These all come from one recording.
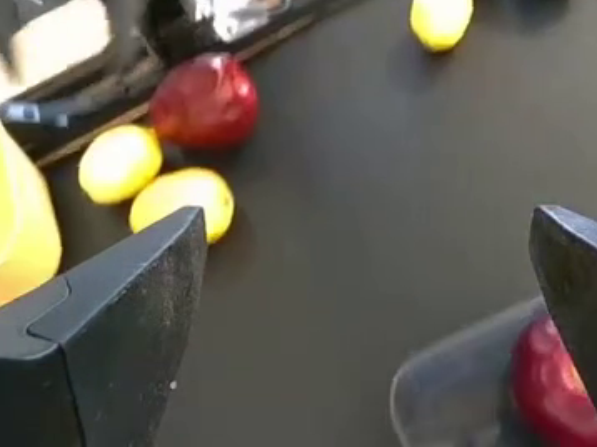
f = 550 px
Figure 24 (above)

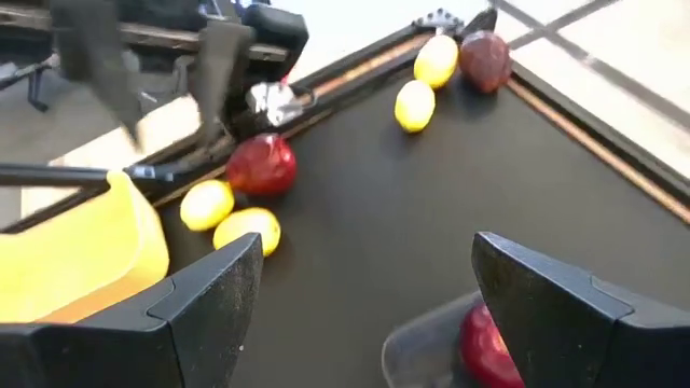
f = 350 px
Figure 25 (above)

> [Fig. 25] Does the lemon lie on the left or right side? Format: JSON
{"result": "left"}
